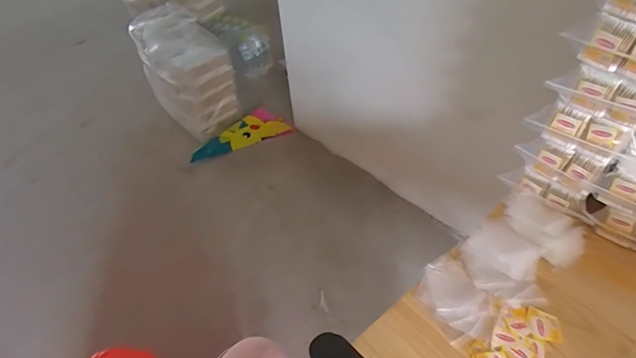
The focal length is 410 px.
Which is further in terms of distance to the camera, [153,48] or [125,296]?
[153,48]

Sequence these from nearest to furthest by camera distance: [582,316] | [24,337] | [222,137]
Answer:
1. [582,316]
2. [24,337]
3. [222,137]

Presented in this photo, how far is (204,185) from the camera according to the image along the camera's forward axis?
164.9 centimetres

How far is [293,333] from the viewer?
46.61 inches

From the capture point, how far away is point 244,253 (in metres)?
1.53

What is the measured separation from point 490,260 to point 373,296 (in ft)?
2.10

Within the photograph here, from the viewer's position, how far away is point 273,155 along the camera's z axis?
1.73m

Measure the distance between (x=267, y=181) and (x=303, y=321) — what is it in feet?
2.07

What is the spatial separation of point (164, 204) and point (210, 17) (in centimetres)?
106.6

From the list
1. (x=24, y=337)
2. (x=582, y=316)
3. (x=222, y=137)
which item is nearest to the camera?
(x=582, y=316)

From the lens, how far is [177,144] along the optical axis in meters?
1.73

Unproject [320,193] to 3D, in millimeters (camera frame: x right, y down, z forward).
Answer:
(8, 58, 1641)

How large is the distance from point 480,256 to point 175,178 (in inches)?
51.47

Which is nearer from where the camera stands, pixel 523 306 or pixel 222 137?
pixel 523 306

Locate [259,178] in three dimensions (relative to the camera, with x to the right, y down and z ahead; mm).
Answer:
(-237, -3, 1655)

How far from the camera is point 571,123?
0.69m

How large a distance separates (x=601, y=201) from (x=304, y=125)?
3.969ft

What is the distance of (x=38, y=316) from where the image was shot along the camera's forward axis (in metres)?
1.19

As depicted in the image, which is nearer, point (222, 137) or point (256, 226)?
point (256, 226)

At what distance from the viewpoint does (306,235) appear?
1555 millimetres

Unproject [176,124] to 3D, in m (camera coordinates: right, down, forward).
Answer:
(-0.602, -0.230, 1.769)

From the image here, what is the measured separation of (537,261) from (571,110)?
26.0 cm

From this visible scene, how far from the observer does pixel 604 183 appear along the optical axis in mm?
696
